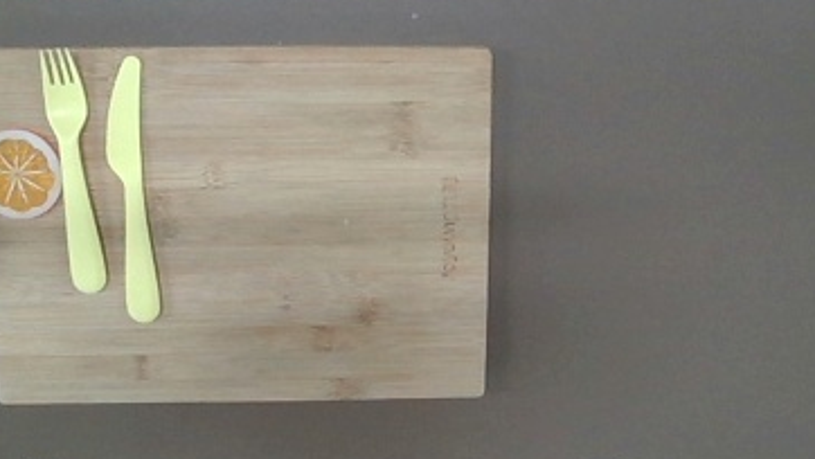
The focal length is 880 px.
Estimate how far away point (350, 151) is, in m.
0.56
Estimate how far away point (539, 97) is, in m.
0.58
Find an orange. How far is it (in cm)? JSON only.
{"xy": [12, 169], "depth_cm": 55.3}
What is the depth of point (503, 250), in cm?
59.2
